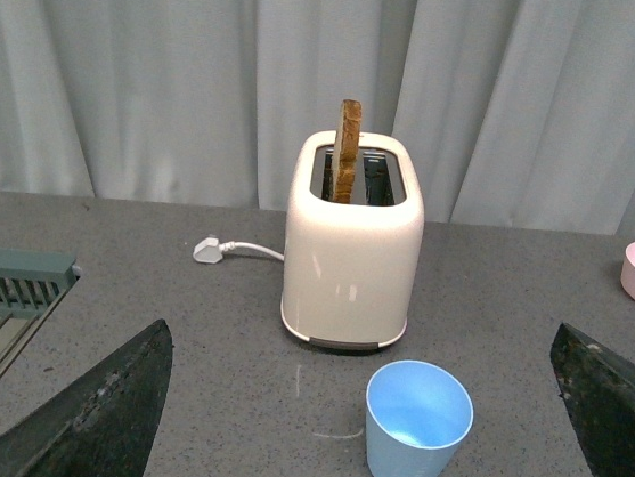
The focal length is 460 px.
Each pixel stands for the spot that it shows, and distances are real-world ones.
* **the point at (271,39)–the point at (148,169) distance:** 28.4 centimetres
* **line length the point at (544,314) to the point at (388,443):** 32.9 centimetres
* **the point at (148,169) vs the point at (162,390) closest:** The point at (162,390)
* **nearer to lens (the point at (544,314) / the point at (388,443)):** The point at (388,443)
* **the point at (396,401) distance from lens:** 36.8 centimetres
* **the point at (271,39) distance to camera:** 60.3 centimetres
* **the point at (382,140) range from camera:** 54.2 centimetres
